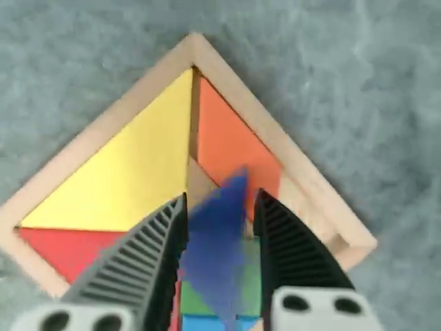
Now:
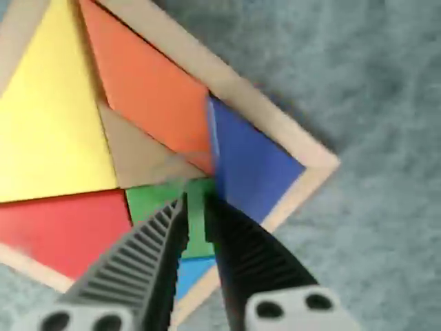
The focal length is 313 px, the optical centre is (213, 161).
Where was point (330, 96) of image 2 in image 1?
[372, 185]
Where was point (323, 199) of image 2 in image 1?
[360, 277]
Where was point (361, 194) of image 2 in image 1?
[393, 276]
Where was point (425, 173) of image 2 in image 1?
out of view
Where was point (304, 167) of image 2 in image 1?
[348, 243]
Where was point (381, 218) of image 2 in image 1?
[408, 303]
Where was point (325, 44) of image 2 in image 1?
[372, 144]
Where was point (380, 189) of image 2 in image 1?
[408, 274]
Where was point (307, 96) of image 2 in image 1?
[354, 182]
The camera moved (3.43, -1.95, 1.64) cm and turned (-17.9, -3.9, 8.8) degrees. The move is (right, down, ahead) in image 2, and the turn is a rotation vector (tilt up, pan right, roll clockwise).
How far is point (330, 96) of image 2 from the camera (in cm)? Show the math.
In image 1: (372, 185)
Lens distortion: small
Without the rotation = (372, 185) rotated by (17.9, 3.9, -8.8) degrees = (401, 56)
Parallax in x = 401 − 330 = 71 px
Pixels from centre = 401 − 213 = 188 px
Depth = (focal length × move right − pixels from centre × move ahead) ÷ parallax = (313 × 3.43 − 188 × 1.64) ÷ 71 = (1073.59 − 308.32) ÷ 71 = 765.27 ÷ 71 = 10.8 cm
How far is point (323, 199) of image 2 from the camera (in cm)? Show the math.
In image 1: (360, 277)
Lens distortion: small
Without the rotation = (360, 277) rotated by (17.9, 3.9, -8.8) degrees = (387, 152)
Parallax in x = 387 − 323 = 64 px
Pixels from centre = 387 − 213 = 174 px
Depth = (focal length × move right − pixels from centre × move ahead) ÷ parallax = (313 × 3.43 − 174 × 1.64) ÷ 64 = (1073.59 − 285.36) ÷ 64 = 788.23 ÷ 64 = 12.3 cm
